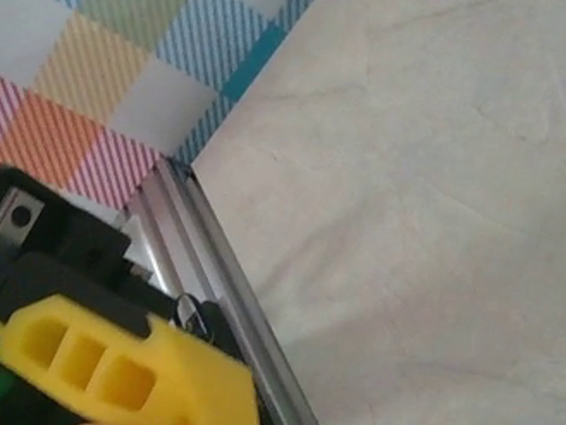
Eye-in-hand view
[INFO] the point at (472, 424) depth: 382 millimeters
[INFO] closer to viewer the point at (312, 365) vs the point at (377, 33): the point at (312, 365)
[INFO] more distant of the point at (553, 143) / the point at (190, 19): the point at (190, 19)
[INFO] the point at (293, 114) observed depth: 592 millimeters
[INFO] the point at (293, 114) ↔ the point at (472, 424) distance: 306 millimeters
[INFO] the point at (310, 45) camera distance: 608 millimeters
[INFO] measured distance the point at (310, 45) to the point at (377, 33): 74 millimeters
